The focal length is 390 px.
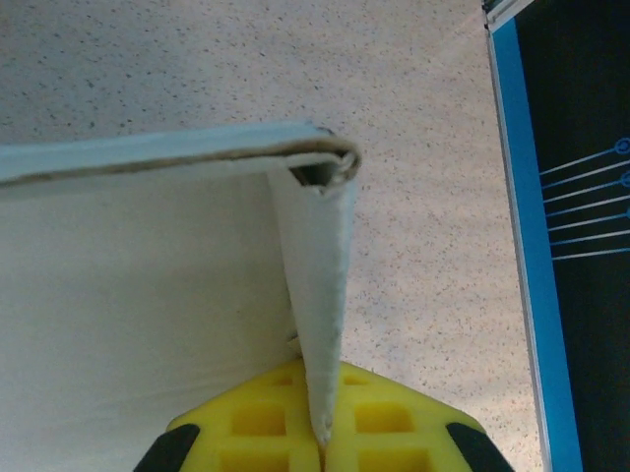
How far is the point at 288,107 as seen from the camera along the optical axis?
0.352 m

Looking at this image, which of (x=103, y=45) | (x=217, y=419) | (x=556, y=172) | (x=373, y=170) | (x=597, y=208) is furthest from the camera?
(x=556, y=172)

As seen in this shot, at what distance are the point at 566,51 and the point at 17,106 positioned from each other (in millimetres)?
577

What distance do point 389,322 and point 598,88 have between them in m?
0.368

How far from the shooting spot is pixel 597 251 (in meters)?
0.437

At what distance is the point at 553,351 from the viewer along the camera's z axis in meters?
0.452

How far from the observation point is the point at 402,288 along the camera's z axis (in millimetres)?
369

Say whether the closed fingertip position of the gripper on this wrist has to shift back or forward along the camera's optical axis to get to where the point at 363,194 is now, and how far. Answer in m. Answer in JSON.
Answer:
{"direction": "forward", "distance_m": 0.277}

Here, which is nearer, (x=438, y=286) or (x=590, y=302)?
(x=438, y=286)

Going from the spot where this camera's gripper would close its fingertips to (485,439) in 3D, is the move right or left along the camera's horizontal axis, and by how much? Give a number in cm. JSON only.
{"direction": "right", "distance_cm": 2.5}

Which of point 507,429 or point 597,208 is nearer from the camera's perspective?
point 507,429

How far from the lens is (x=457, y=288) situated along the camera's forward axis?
0.397m

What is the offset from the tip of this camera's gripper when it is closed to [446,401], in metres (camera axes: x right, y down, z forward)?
(0.124, 0.121, 0.275)

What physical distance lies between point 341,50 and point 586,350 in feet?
1.433

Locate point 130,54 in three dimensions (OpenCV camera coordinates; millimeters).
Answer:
(-147, -147, 302)

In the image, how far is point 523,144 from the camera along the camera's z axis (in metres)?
0.492

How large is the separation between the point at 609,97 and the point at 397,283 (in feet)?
1.079

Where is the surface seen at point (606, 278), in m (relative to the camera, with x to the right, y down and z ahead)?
(0.325, 0.043, 0.427)

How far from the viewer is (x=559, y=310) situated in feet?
1.554

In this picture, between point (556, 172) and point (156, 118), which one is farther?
point (556, 172)

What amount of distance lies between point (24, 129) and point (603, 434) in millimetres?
621

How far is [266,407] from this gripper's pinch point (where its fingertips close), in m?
0.025

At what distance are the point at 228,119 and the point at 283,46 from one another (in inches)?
3.83

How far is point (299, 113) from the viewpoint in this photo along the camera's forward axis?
0.356m

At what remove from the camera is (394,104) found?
15.93 inches

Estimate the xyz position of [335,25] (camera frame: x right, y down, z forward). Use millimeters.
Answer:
(19, -219, 390)

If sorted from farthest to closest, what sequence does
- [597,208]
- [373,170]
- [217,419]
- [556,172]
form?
[556,172] > [597,208] > [373,170] > [217,419]
